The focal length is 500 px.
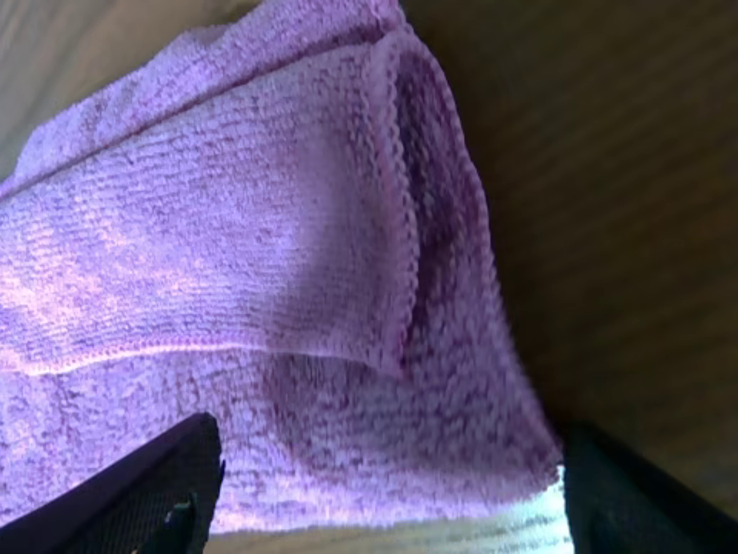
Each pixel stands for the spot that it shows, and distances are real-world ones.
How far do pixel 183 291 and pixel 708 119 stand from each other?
11.4cm

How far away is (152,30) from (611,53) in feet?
0.395

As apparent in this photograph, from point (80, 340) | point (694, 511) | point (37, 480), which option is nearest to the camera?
point (694, 511)

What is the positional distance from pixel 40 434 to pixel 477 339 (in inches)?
6.34

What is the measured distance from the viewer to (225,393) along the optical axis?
0.122m

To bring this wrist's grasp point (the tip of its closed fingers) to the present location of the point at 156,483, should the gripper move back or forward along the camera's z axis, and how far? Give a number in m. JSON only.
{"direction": "back", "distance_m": 0.023}

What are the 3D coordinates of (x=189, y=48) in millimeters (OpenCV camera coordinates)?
(-39, -50, 110)

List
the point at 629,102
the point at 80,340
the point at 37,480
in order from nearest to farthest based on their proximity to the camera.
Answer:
1. the point at 629,102
2. the point at 80,340
3. the point at 37,480

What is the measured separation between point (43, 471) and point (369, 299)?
147 millimetres

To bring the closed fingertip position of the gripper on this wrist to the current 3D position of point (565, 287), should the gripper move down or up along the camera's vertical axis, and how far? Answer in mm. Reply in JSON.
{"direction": "up", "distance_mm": 33}

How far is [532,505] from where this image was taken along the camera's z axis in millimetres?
101

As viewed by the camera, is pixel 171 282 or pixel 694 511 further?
pixel 171 282

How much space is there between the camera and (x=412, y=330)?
0.097 meters

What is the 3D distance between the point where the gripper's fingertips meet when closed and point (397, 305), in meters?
0.029

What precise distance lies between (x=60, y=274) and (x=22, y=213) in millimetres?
18

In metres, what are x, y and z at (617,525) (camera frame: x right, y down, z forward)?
(0.035, 0.035, 0.068)

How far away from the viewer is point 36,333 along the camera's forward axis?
15.3 centimetres

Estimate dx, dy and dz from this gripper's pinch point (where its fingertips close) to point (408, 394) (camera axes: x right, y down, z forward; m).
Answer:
(0.004, -0.011, 0.003)

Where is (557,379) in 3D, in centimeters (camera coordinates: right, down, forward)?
(3.7, 2.0, 9.6)

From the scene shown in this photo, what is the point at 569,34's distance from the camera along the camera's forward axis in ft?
0.281

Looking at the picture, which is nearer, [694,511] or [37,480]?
[694,511]

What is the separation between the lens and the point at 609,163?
3.36 inches

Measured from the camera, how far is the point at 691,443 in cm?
8.5

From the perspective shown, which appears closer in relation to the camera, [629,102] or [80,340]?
[629,102]

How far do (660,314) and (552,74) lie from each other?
1.84 inches

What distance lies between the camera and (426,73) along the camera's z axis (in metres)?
0.087

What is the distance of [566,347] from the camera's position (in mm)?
94
